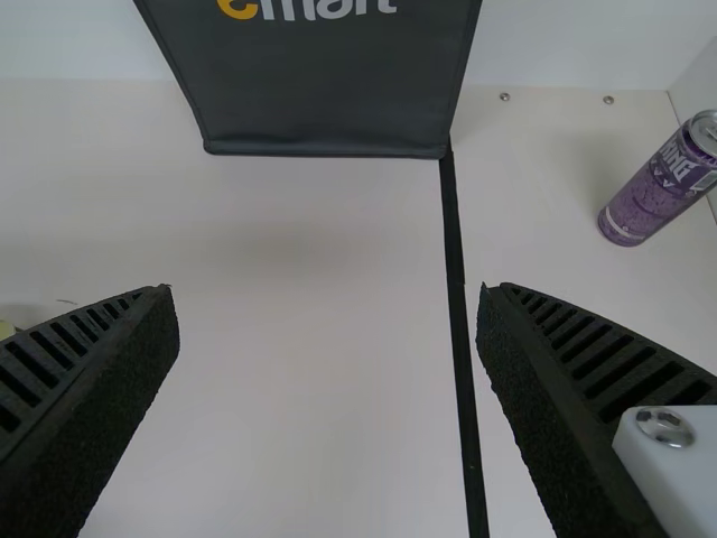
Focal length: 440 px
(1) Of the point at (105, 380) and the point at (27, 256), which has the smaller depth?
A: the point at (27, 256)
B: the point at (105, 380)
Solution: B
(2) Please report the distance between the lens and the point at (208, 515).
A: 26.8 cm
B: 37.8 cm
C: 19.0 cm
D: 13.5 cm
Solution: B
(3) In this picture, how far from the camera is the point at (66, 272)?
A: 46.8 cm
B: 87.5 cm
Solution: A
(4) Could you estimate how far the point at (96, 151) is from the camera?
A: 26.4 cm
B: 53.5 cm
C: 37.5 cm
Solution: B
